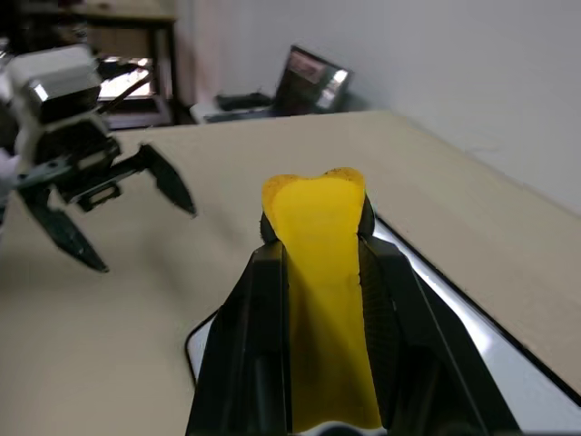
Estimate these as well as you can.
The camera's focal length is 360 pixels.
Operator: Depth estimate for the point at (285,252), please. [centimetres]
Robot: Around 9.2 centimetres.
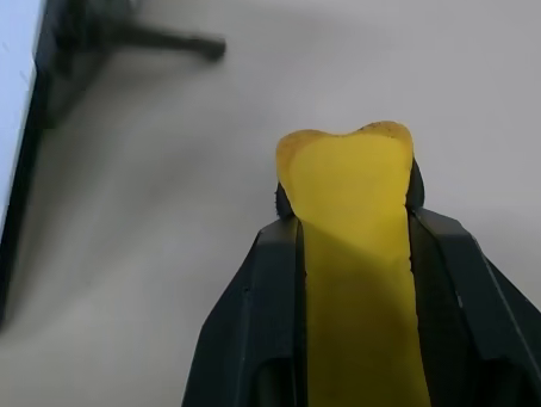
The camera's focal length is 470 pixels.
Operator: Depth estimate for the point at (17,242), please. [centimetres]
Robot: Around 19.2 centimetres.
